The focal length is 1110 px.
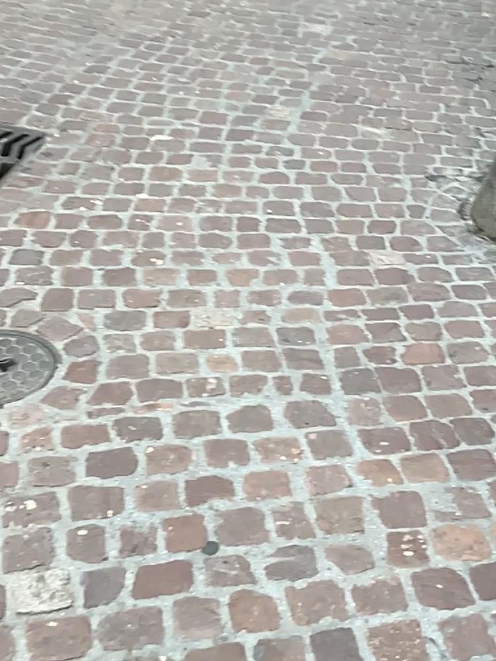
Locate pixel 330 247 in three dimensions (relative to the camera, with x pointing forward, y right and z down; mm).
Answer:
(3065, 227, -232)

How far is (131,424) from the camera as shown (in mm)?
2386

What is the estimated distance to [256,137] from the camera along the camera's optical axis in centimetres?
373

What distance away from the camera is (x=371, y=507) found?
2.18 meters

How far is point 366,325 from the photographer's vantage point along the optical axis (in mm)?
2725

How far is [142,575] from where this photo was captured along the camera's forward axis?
201 centimetres

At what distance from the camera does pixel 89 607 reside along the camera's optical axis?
195 cm

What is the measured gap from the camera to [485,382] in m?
2.53

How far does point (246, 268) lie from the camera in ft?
9.71

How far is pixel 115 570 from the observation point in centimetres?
202

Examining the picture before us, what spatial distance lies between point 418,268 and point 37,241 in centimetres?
105

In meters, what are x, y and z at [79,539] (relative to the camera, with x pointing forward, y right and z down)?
(2.09, -0.31, 0.38)

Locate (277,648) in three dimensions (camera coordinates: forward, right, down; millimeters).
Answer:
(1880, 49, 521)

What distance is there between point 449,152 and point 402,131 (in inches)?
8.6
